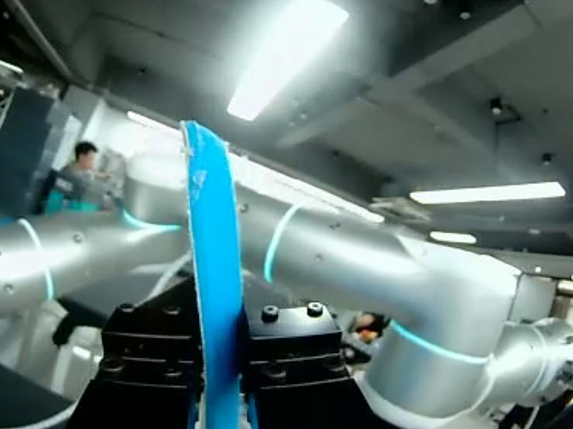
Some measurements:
**Question:** Report the depth value at pixel column 363, row 13. Measure in metres. Use a full sentence.
**Answer:** From the lens, pixel column 363, row 13 is about 2.1 m away.

**Question:** Range to pixel column 352, row 128 in metres? Use a full sentence.
**Answer:** Pixel column 352, row 128 is at a depth of 3.8 m.

**Question:** How far from the camera would you say pixel column 493, row 133 is in metres? Use a full sentence.
**Answer:** Pixel column 493, row 133 is at a depth of 2.9 m.

